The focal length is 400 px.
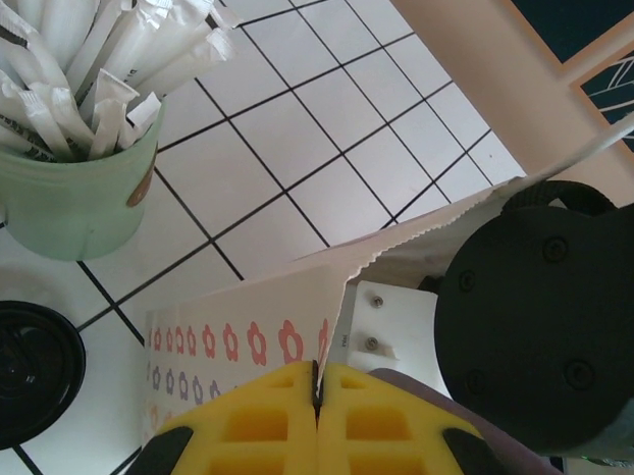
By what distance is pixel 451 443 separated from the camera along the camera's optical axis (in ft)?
0.198

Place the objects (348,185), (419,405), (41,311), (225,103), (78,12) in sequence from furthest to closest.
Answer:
1. (348,185)
2. (225,103)
3. (41,311)
4. (78,12)
5. (419,405)

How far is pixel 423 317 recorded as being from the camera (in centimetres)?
18.0

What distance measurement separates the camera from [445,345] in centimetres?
11.5

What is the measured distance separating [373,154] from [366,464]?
477 mm

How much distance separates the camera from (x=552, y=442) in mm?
84

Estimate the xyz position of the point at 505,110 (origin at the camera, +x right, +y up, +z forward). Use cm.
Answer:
(31.9, 21.5, 68.2)

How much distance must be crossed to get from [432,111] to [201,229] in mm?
400

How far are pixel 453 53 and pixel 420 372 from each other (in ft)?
2.169

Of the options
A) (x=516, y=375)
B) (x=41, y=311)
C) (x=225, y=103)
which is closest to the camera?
(x=516, y=375)

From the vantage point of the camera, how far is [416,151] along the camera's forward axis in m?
0.550

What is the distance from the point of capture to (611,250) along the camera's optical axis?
0.268ft

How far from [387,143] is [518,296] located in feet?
1.497

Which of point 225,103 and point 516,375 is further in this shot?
point 225,103

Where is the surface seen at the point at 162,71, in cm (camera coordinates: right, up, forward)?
(-8.0, 8.6, 20.7)

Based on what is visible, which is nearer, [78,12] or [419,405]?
[419,405]

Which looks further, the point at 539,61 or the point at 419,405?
the point at 539,61

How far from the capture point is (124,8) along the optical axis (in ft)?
0.573

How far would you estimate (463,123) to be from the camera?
0.621m

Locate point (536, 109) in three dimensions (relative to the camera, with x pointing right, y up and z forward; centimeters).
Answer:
(35.6, 20.7, 65.2)

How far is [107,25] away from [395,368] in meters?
0.202

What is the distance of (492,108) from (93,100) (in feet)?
2.156

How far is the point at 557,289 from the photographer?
90 mm
